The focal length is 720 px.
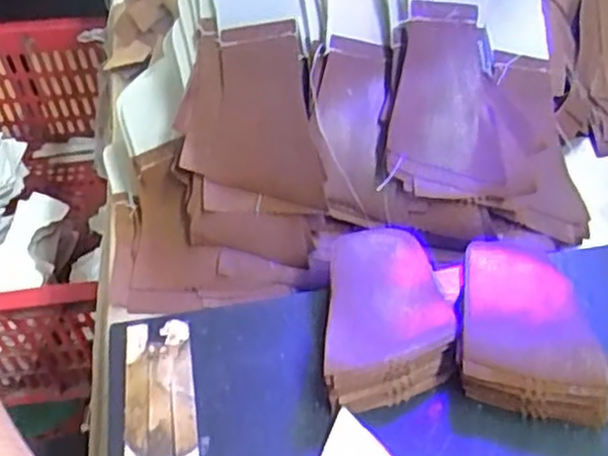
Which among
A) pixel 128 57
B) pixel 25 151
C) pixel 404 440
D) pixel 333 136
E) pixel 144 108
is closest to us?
pixel 404 440

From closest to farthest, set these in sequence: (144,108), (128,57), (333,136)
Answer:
(333,136) → (144,108) → (128,57)

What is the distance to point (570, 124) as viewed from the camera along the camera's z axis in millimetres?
453

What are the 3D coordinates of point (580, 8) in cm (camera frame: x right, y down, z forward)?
(18.6, -14.8, 48.2)

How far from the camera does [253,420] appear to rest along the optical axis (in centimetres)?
32.2

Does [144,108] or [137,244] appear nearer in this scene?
[137,244]

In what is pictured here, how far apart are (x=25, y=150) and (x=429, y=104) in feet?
2.447

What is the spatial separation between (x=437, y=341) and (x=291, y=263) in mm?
105

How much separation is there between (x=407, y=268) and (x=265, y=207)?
0.091m

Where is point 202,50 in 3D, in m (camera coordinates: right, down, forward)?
(-0.055, -0.096, 0.392)

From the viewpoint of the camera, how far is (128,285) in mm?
397

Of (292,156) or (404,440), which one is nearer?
(404,440)

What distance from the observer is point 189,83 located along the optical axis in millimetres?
394

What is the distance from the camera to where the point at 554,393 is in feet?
0.991

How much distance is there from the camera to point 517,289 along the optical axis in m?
0.329

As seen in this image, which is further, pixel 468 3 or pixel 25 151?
pixel 25 151

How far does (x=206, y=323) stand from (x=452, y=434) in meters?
0.130

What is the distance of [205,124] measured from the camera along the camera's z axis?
396mm

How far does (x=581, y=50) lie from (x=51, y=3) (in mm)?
622

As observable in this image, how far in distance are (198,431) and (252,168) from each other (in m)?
0.143

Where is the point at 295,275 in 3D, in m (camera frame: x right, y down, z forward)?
(-0.005, 0.026, 0.393)

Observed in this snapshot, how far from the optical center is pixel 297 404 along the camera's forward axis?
1.068 feet

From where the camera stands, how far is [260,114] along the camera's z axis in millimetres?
387
